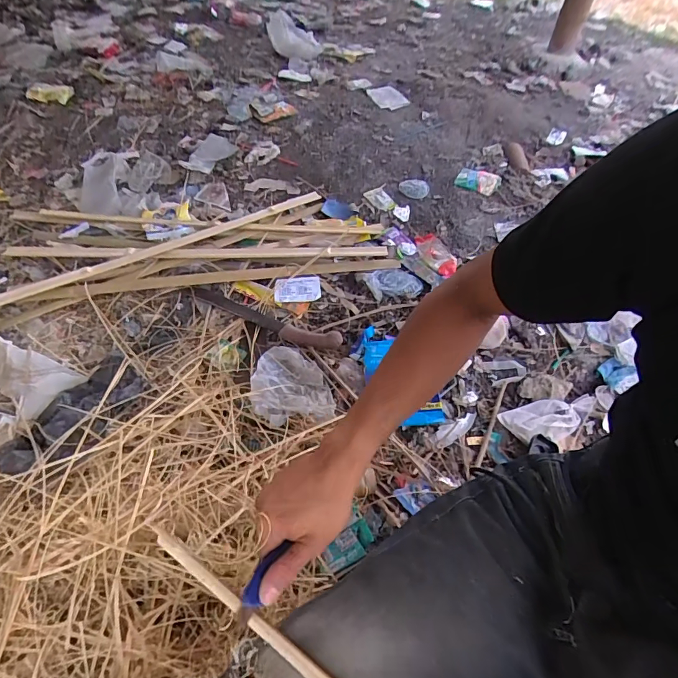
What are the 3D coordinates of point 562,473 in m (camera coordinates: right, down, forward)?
(0.244, 0.146, 0.464)

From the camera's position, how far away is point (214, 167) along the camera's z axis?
125.4cm

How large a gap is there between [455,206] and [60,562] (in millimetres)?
1159

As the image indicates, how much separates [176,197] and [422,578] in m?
1.151

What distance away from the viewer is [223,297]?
3.214 ft

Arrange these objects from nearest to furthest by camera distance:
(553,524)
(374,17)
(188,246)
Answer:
(553,524)
(188,246)
(374,17)

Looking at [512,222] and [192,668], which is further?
[512,222]

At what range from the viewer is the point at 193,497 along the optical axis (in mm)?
620

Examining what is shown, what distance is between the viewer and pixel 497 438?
0.802m

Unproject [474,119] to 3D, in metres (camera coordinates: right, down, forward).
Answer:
(0.478, -0.777, 1.501)

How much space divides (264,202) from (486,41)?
1646mm

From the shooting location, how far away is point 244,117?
1.376 meters

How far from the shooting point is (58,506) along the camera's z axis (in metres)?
0.579

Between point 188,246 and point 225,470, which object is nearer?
point 225,470

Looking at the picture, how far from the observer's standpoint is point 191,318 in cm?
95.3

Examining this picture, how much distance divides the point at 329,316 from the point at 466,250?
42.4cm

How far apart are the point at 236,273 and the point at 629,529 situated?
86.5 centimetres

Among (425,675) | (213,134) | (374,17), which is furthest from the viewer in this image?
(374,17)

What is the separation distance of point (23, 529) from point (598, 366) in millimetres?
1035

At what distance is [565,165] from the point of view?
1337mm

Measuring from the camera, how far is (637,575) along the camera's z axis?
34.8 cm

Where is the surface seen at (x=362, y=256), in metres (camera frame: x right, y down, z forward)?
(0.057, -0.202, 1.043)

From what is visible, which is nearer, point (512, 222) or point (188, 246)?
point (188, 246)
